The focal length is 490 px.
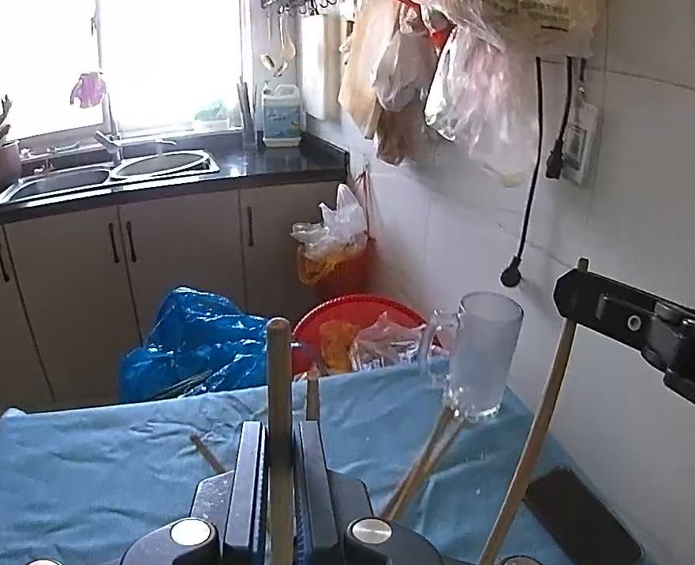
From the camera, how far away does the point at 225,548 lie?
0.244 ft

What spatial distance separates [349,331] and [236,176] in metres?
0.629

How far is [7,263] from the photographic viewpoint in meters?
1.218

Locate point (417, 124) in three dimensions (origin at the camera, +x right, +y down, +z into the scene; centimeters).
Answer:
(16.2, -35.1, 103.6)

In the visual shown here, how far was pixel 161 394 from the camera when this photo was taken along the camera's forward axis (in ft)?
2.723

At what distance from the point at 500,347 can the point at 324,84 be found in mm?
1196

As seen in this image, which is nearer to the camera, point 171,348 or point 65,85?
point 171,348

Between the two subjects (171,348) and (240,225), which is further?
(240,225)

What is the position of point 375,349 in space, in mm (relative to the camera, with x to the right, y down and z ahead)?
(62, 143, 1031)

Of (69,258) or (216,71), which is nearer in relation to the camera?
(69,258)

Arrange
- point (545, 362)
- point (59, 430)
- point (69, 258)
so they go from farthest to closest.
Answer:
point (69, 258)
point (545, 362)
point (59, 430)

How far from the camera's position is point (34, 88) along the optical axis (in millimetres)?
1549

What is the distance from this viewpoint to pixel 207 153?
1.710m

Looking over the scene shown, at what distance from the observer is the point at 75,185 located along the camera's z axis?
136.6 cm

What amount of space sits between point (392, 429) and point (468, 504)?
145 mm

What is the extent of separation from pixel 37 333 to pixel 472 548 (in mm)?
1464

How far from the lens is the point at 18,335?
131.9cm

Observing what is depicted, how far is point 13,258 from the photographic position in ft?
4.004

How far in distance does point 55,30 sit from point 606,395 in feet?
6.917

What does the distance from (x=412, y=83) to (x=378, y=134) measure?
0.191 metres

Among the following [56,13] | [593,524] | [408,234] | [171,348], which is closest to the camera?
[593,524]

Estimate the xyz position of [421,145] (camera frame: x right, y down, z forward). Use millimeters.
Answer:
(172, -309, 1063)

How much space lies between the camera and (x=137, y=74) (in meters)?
1.691
